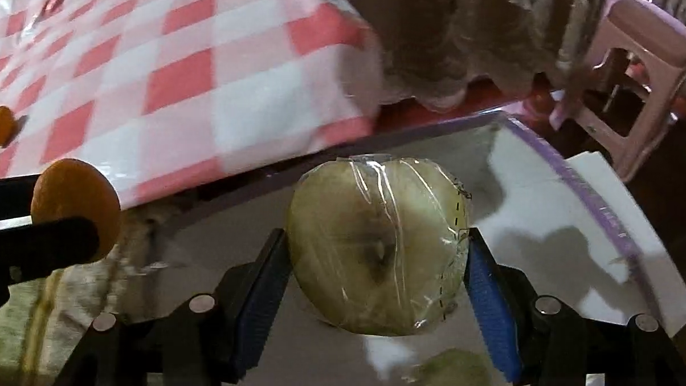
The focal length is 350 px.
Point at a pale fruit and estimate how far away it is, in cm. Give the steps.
Position in the image: (378, 235)
Endpoints: (289, 245), (467, 247)
Size in the image = sqrt((467 - 289)**2 + (247 - 245)**2) = 178 px
Real size ~ 5.7 cm
Distance from the camera = focal length * real size / size in the image = 350 * 5.7 / 178 = 11.2 cm
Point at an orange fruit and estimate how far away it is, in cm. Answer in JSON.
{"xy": [93, 196], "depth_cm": 10.6}
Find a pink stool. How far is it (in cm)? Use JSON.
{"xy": [635, 27], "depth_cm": 67.8}
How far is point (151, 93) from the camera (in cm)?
20.8
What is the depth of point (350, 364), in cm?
25.8
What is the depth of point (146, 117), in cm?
19.3
